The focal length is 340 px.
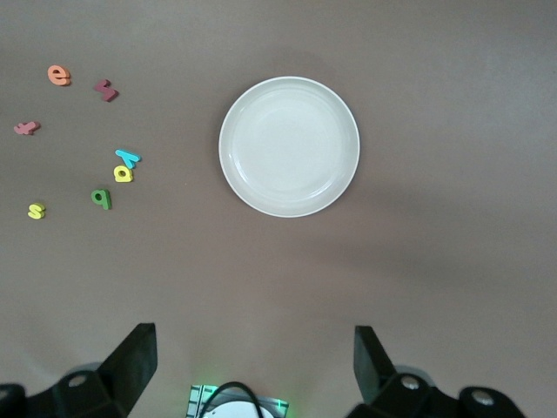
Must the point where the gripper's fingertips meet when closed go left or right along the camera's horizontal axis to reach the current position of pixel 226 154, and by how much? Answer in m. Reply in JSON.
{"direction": "left", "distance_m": 0.067}

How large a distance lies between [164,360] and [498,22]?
2.509 feet

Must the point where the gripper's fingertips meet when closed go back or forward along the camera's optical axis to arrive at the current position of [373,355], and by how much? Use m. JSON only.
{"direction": "back", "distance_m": 0.043}

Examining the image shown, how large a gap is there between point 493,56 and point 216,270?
0.518 m

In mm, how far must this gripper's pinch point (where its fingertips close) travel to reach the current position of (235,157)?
364

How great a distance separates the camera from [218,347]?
627 millimetres

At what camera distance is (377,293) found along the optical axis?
1.895 feet

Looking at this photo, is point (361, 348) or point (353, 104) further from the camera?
point (353, 104)

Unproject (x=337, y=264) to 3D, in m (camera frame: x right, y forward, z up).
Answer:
(0.094, 0.561, -0.090)

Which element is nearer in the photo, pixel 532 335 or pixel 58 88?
pixel 58 88

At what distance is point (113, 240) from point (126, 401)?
49.1 cm

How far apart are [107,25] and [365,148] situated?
0.394 meters

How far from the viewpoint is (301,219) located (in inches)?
21.10

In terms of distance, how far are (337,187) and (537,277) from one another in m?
0.382

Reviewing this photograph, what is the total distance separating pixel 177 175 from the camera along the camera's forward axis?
0.518 metres

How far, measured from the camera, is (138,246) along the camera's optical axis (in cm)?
56.1

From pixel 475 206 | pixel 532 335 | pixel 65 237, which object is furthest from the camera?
pixel 532 335

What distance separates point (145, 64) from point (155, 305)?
0.397 meters

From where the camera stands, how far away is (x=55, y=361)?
64.9 cm

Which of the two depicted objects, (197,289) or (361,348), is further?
(197,289)

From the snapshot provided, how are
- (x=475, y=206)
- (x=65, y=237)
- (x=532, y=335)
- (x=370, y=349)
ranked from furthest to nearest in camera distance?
(x=532, y=335) → (x=65, y=237) → (x=475, y=206) → (x=370, y=349)

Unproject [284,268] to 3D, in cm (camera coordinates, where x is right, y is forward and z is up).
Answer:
(0.6, 56.7, -9.8)

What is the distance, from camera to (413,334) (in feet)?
1.984

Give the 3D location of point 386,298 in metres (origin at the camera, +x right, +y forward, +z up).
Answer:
(0.183, 0.581, -0.152)

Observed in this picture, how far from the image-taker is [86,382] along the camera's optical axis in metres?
0.105

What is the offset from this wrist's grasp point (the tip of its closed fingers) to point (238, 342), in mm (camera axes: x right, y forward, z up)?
(-68, 459, -185)

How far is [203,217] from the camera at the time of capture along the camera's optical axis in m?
0.540
